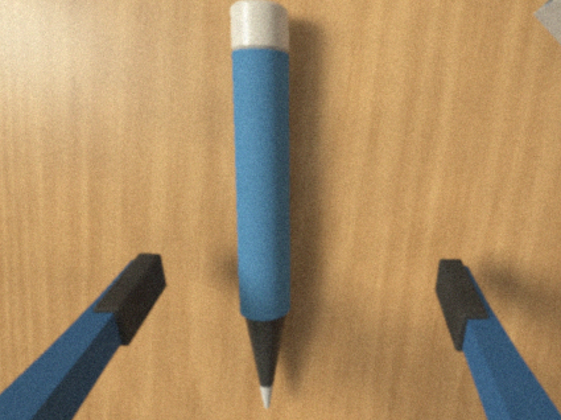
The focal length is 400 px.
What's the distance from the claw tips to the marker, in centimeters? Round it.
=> Approx. 3 cm
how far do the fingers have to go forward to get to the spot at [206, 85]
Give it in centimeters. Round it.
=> Approx. 3 cm
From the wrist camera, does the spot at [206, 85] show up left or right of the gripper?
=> Left
